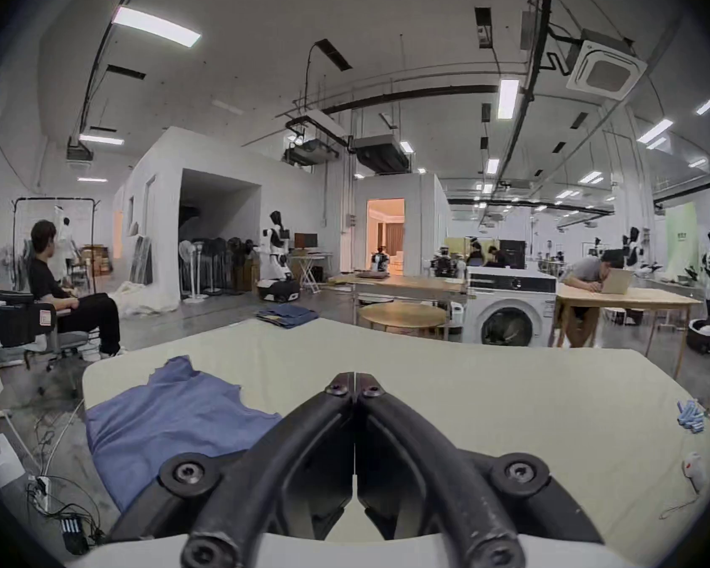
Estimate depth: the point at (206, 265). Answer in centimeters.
About 434.7 cm
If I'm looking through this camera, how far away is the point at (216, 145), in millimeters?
About 3538 mm
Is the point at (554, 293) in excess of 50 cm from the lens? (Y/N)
Y
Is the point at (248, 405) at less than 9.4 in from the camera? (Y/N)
N
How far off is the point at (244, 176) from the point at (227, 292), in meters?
About 2.436 m
